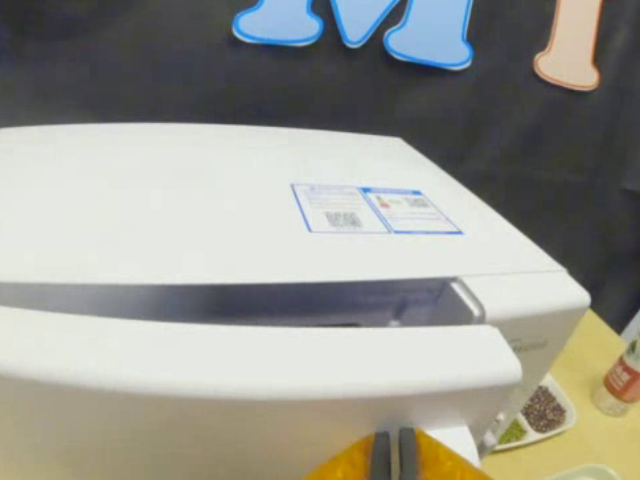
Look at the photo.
how far away is the point at [406, 29] from the camera in this shot
Report lengths in millimetres.
Answer:
Approximately 517 mm.
Would you say the point at [192, 423] lies more than 50 mm from where the camera is?
Answer:
yes
Does the point at [175, 196] appear closer to the camera than the point at [369, 53] in this picture?
Answer:
yes
Find which of the point at [185, 476] and the point at [611, 183] lies farther from the camera.
Answer:
I'd go with the point at [611, 183].
How far apart are the point at [369, 53] and the point at [406, 29] in real space, point to point (millimetres)?
Answer:
Approximately 68 mm.
Give me the depth of the point at [415, 444]. Report lengths in millimetres.
Answer:
Somewhere near 117 mm.
Estimate how far the point at [185, 476] lies from the point at [611, 183] in the physical scene. Report lengths in millimetres.
Answer:
Best guess: 876 mm.
